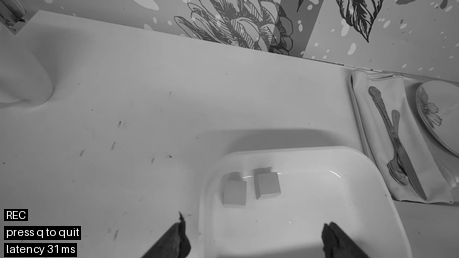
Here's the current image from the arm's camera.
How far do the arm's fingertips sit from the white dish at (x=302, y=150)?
6.7 in
